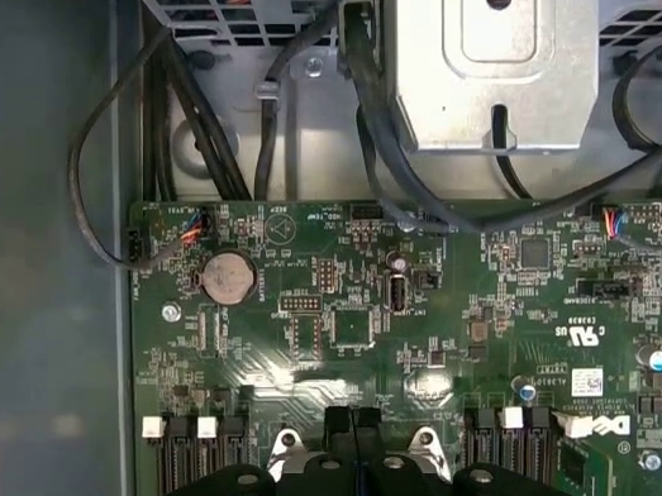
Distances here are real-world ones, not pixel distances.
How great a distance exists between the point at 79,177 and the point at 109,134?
1.20 inches

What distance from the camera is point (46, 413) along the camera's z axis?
14.4 centimetres

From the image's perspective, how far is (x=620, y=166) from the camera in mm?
215

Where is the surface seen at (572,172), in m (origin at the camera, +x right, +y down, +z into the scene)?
(0.104, -0.032, 0.215)

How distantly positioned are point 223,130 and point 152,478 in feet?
0.481

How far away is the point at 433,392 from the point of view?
20.6 cm

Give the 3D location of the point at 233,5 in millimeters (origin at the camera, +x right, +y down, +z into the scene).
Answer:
(-32, -80, 162)

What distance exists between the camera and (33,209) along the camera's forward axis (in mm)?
137

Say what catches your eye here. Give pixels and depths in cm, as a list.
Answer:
- board [343,330]: 20.4 cm

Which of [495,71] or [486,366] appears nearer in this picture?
[495,71]

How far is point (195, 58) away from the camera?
207 millimetres

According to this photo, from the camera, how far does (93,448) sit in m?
0.175

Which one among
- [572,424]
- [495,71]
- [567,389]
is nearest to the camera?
[495,71]

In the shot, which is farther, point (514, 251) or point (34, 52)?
point (514, 251)

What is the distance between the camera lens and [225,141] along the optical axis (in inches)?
8.14

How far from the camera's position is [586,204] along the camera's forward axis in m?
0.202

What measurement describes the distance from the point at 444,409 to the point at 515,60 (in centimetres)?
14.2

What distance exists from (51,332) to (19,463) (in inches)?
1.39
